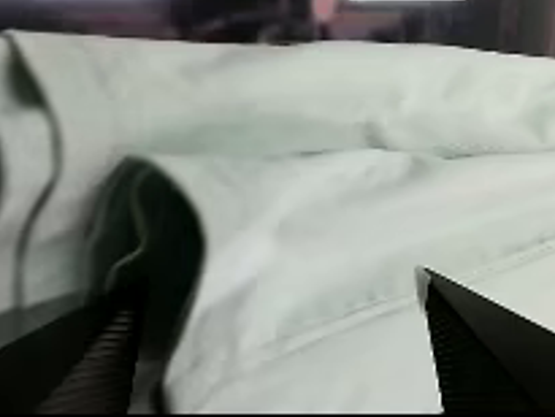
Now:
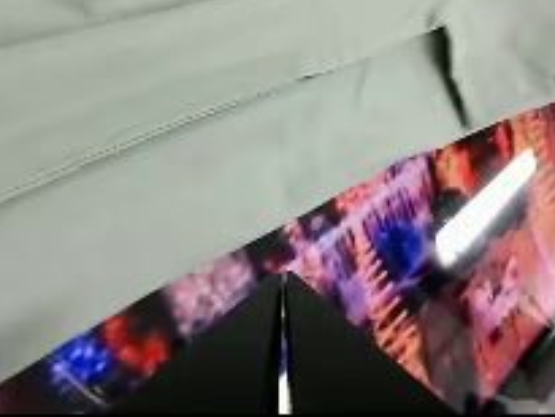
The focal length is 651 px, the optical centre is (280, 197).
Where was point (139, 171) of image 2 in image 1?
[498, 276]
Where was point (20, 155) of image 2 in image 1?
[454, 240]
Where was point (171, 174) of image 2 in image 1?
[513, 285]
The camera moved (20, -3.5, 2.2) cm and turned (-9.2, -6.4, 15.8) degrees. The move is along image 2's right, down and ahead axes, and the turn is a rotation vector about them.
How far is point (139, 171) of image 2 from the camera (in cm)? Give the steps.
In image 1: (498, 276)
Lens distortion: small
With the camera's turn undone = (498, 276) rotated by (9.2, 6.4, -15.8) degrees = (581, 98)
Disparity in x = 581 - 139 = 442 px
Pixels from centre = 581 - 280 = 301 px
Depth = (focal length * move right - pixels from centre * move ahead) / disparity = (651 * 20 - 301 * 2.2) / 442 = (13020 - 662.2) / 442 = 12357.8 / 442 = 28.0 cm
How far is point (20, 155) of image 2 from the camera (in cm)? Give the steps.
In image 1: (454, 240)
Lens distortion: small
With the camera's turn undone = (454, 240) rotated by (9.2, 6.4, -15.8) degrees = (526, 74)
Disparity in x = 526 - 20 = 506 px
Pixels from centre = 526 - 280 = 246 px
Depth = (focal length * move right - pixels from centre * move ahead) / disparity = (651 * 20 - 246 * 2.2) / 506 = (13020 - 541.2) / 506 = 12478.8 / 506 = 24.7 cm
